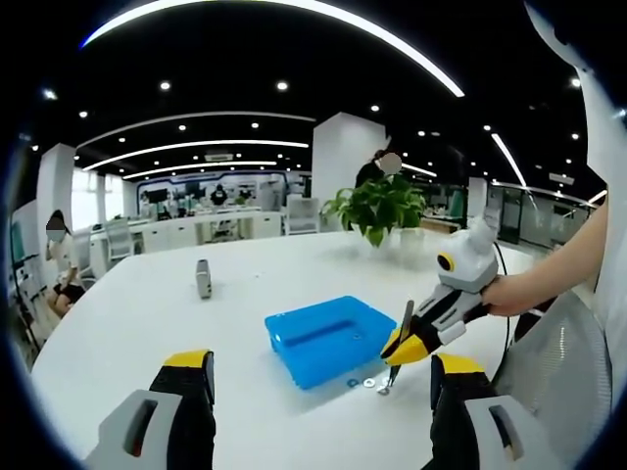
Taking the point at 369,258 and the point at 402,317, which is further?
the point at 369,258

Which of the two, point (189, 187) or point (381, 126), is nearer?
point (381, 126)

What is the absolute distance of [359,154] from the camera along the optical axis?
3.032 m

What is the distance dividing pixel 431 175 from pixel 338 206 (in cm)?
469.9

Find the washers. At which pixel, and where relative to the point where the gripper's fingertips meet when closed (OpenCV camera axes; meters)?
[369,383], offset (0.055, 0.112, 0.117)

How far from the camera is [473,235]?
7.24 inches

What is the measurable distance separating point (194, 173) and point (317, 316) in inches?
215.61

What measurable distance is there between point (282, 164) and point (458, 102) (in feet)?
13.284

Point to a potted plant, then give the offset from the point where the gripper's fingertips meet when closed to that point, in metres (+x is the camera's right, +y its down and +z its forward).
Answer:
[377,208], offset (0.165, -0.212, 0.535)

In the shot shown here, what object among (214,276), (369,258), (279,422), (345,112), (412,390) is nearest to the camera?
(279,422)

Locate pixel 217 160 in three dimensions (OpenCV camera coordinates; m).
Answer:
(-2.708, -2.358, 4.237)

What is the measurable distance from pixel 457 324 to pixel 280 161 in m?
5.192

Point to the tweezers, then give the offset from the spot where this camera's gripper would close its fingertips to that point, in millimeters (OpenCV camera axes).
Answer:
[407,320], offset (88, 16, 99)

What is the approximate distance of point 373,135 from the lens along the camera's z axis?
305.8 centimetres

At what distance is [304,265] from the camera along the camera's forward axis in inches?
27.30

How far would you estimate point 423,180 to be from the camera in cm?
435.0

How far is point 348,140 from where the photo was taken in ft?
9.561

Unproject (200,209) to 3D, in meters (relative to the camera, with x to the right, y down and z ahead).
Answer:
(-3.077, -1.125, 4.312)

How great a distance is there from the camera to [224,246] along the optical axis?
935 millimetres

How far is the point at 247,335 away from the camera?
12.83 inches
